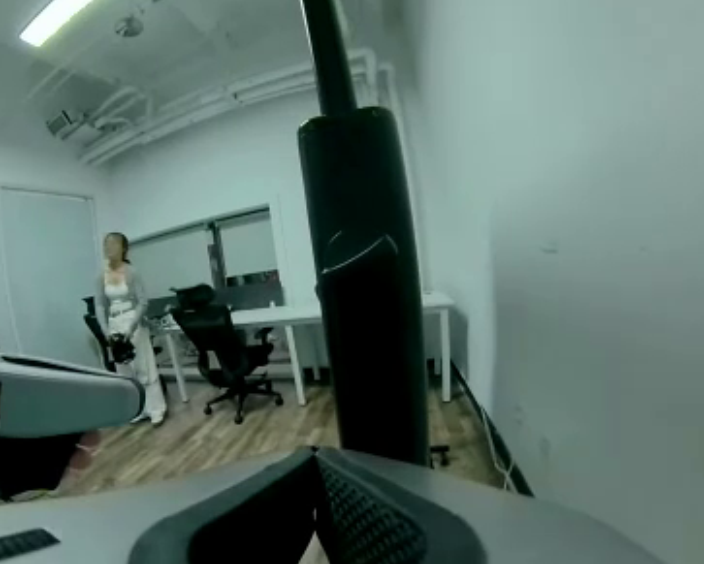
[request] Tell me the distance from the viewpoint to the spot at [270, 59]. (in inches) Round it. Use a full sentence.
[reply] Along the camera's viewing axis, the spot at [270, 59] is 109 in out.
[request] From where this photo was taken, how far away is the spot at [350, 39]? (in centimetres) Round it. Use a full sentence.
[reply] The depth of the spot at [350, 39] is 234 cm.
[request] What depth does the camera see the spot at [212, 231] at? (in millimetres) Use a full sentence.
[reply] The depth of the spot at [212, 231] is 2987 mm.
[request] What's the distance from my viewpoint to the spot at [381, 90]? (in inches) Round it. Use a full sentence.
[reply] The estimated depth of the spot at [381, 90] from the camera is 105 in.
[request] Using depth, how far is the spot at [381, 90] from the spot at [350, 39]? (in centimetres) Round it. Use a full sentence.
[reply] Measured in 3D, the distance from the spot at [381, 90] to the spot at [350, 39] is 57 cm.
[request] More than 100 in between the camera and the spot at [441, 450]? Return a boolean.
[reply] False
